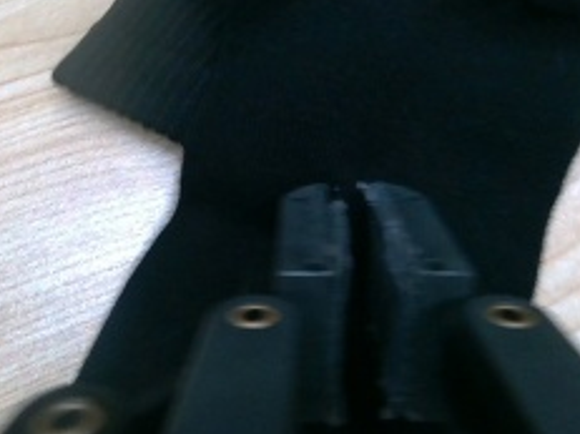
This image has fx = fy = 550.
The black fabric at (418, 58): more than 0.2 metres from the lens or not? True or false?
false
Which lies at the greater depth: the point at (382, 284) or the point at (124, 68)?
point at (124, 68)
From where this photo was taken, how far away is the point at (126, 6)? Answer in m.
0.124
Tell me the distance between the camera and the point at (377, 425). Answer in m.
0.084
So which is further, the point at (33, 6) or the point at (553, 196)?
point at (33, 6)
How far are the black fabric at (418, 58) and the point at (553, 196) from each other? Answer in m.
0.037
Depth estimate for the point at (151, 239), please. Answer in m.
0.111
